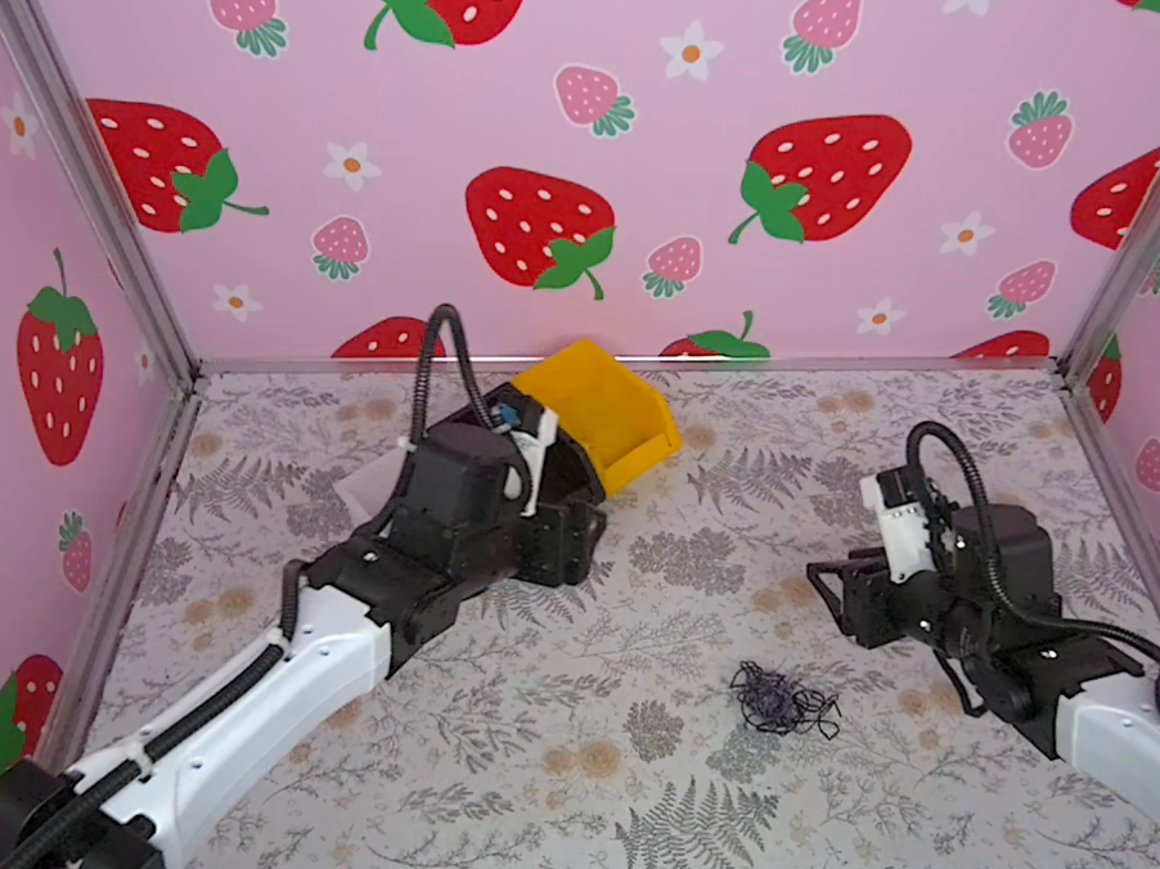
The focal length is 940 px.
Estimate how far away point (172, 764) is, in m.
0.458
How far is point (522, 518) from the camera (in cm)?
73.5
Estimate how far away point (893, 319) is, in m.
1.229
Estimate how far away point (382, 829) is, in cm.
86.0
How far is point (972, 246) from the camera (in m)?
1.132
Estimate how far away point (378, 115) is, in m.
1.007
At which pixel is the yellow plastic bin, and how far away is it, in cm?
(628, 423), 110.4 cm
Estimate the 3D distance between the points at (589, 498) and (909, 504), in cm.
39.4
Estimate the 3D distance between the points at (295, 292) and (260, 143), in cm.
21.0
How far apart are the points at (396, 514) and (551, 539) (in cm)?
14.0
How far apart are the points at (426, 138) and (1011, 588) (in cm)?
74.8
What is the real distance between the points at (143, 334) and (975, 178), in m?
1.023
